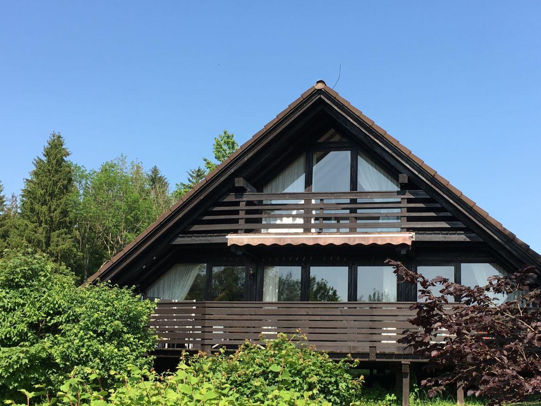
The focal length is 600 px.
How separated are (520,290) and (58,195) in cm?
4240

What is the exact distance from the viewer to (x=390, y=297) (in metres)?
16.7

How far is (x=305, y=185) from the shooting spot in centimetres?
1787

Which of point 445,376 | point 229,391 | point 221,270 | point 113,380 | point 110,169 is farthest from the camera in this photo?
point 110,169

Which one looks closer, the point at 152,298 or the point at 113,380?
the point at 113,380

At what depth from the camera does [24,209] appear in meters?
46.0

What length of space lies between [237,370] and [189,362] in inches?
73.7

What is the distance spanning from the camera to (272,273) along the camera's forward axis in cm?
1784

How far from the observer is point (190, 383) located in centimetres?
470

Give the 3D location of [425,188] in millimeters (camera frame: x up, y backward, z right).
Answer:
(396, -16042, 4196)

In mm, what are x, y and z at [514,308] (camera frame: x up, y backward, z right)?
(-1514, -8377, 3517)

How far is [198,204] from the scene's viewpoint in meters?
17.4

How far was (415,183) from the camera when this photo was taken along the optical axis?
16374 mm

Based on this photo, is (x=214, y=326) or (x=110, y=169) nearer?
(x=214, y=326)

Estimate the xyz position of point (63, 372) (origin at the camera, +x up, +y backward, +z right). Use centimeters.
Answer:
(-330, -1175, -402)

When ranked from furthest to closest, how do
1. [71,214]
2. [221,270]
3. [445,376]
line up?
[71,214] → [221,270] → [445,376]

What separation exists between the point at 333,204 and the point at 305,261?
6.83ft

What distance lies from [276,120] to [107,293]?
6.68 m

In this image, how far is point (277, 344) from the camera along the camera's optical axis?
33.1 ft

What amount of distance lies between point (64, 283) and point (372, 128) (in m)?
8.71

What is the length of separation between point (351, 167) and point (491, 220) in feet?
14.9

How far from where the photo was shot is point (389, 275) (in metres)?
16.8

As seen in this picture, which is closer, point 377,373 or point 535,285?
point 535,285
